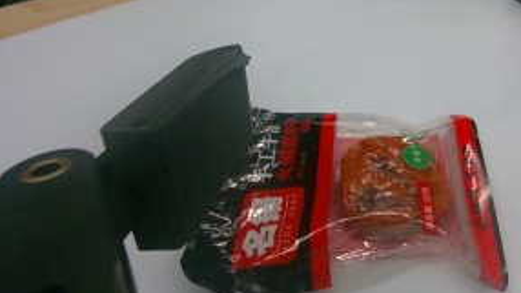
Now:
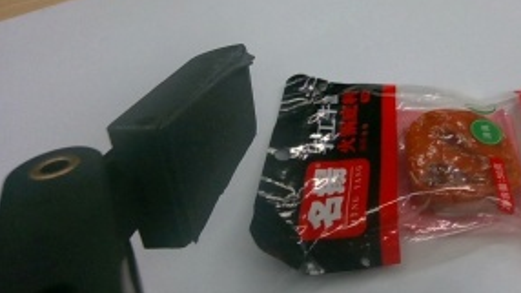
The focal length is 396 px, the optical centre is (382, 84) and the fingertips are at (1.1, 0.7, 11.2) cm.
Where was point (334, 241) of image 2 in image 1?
[265, 268]
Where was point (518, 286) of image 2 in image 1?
out of view
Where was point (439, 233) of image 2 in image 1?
[369, 256]
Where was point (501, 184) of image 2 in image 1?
[427, 207]
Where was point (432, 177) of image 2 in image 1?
[363, 202]
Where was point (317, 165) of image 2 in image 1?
[254, 194]
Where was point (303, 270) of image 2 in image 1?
out of view
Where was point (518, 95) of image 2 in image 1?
[452, 120]
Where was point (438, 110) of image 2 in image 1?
[373, 137]
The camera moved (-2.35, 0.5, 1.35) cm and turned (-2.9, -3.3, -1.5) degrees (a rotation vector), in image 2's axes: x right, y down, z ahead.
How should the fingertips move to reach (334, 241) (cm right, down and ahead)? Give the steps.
Match in image 1: (265, 268)
Lens distortion: small
With the camera's turn undone = (265, 268) rotated by (2.9, 3.3, 1.5) degrees = (287, 239)
Parallax in x = 287 - 334 = -47 px
Pixels from centre = 287 - 382 = -95 px
Depth = (focal length * move right - pixels from centre * move ahead) / parallax = (396 * (-2.35) - (-95) * 1.35) / (-47) = (-930.6 - (-128.25)) / (-47) = -802.35 / (-47) = 17.1 cm
Right of the camera = (x - centre x) * depth / focal length = (334 - 382) * 17.1 / 396 = -2.1 cm
Down from the camera = (y - centre y) * depth / focal length = (241 - 84) * 17.1 / 396 = 6.8 cm
Offset = (right, down, depth) - fingertips = (-2.1, 6.8, 17.1) - (1.1, 0.7, 11.2) = (-3.2, 6.1, 5.9) cm
Would the fingertips close on that exact spot? no
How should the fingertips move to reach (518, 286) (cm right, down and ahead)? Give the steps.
Match in image 1: out of view, so can't triangulate
Estimated depth ≈ 17.6 cm
Right of the camera = (x - centre x) * depth / focal length = (518 - 382) * 17.6 / 396 = 6.0 cm
Down from the camera = (y - centre y) * depth / focal length = (286 - 84) * 17.6 / 396 = 9.0 cm
Offset = (right, down, depth) - fingertips = (6.0, 9.0, 17.6) - (1.1, 0.7, 11.2) = (4.9, 8.3, 6.4) cm
Would the fingertips close on that exact spot? no
